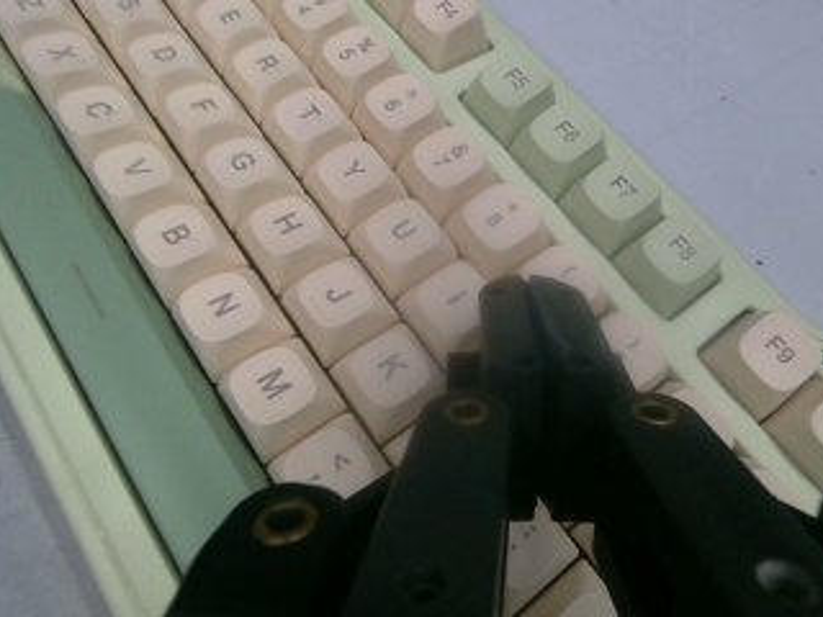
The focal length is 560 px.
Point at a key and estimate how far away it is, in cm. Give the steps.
Position in the image: (279, 392)
Edges: (239, 422), (320, 367)
Size in the image = √((320 - 239)² + (422 - 367)²) = 98 px
Actual size ≈ 1.7 cm
Depth = focal length · actual size / size in the image = 560 · 1.7 / 98 = 9.7 cm
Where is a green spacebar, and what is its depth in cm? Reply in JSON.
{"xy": [194, 471], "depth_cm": 9.3}
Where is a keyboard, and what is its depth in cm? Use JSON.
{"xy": [250, 178], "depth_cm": 11.8}
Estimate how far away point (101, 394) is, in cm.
9.7
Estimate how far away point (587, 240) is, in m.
0.127
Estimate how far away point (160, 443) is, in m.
0.094
